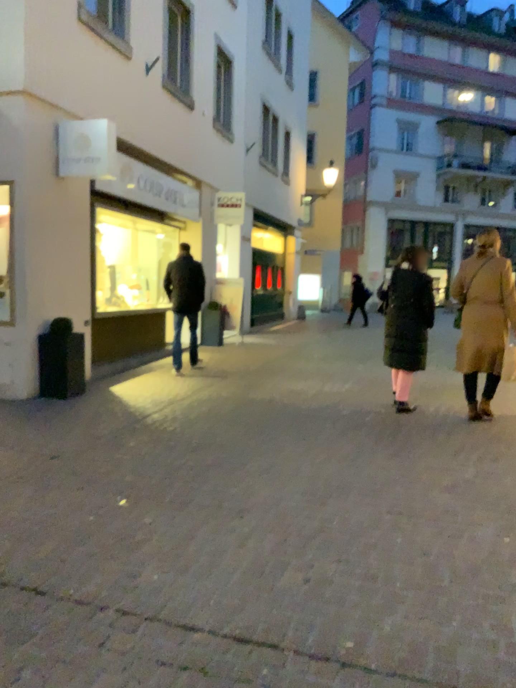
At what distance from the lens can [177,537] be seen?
2883 millimetres

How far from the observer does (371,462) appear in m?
3.98

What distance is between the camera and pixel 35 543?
288cm

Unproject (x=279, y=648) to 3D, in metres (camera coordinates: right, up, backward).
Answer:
(0.08, -1.08, -1.99)

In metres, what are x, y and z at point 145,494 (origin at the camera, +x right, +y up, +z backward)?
(-0.68, -0.96, -3.48)

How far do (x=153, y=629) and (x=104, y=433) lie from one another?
2.96m

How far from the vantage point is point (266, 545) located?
277cm

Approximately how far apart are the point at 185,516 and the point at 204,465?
0.88 m

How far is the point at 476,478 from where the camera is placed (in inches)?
141

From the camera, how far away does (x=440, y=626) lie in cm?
207

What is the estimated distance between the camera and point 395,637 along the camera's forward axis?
6.63 ft

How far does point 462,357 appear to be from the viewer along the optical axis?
4820 mm

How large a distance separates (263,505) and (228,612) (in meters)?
1.07

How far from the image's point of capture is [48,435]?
16.0 ft

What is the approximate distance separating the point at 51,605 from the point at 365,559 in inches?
53.1

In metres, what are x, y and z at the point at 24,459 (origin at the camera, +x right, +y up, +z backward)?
(-1.73, -0.91, -4.25)
